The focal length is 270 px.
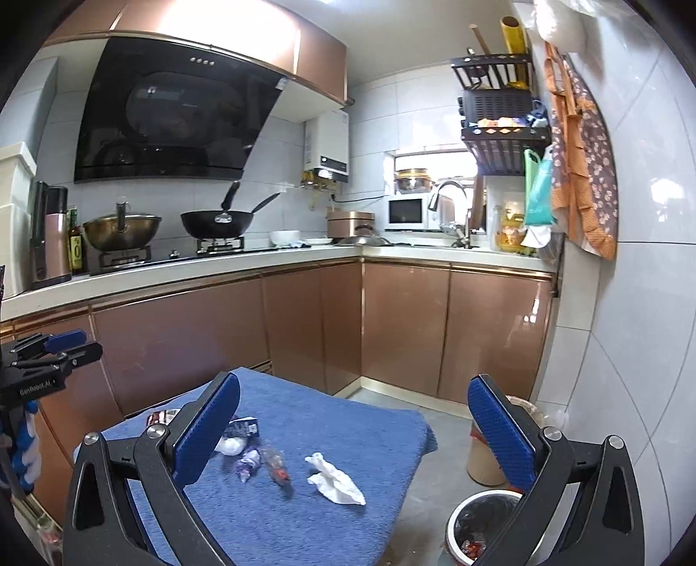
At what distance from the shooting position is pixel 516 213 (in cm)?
128.8

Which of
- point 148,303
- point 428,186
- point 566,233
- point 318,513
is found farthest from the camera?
point 428,186

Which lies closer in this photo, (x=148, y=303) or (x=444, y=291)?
(x=148, y=303)

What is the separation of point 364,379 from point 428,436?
99.5 cm

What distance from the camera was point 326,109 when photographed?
4.358 feet

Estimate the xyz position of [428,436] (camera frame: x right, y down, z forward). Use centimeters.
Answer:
(15.9, 30.0, 50.4)

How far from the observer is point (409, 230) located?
171.0 centimetres

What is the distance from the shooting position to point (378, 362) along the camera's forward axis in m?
1.39

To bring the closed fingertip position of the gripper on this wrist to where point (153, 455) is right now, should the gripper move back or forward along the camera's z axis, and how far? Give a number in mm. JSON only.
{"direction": "back", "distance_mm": 80}

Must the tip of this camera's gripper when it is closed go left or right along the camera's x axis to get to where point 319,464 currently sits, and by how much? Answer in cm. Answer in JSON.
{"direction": "left", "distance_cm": 5.8}

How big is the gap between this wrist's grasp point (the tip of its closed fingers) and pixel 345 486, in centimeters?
32.7

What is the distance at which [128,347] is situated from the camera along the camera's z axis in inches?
19.72

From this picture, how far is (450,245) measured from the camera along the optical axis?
155.4 centimetres

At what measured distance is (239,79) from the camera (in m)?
0.76

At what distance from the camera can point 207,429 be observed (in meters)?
0.07

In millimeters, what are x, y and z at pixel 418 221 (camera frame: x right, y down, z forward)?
(415, -482, 1658)

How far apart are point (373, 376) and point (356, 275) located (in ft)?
1.86

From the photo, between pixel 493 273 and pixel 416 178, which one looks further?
pixel 416 178

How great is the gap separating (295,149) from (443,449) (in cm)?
188.7

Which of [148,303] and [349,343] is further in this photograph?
[349,343]

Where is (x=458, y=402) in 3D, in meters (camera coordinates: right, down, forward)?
(0.504, 0.515, 1.165)

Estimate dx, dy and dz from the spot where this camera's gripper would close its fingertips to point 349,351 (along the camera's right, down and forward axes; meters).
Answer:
(-0.027, 0.242, 1.221)

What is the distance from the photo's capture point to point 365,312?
138.1 centimetres

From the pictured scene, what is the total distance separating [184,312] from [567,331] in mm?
1201

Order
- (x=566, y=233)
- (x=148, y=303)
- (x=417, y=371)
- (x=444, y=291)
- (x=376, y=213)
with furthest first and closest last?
1. (x=376, y=213)
2. (x=417, y=371)
3. (x=444, y=291)
4. (x=566, y=233)
5. (x=148, y=303)

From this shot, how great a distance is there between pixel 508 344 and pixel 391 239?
3.534ft

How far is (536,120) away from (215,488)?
1.44m
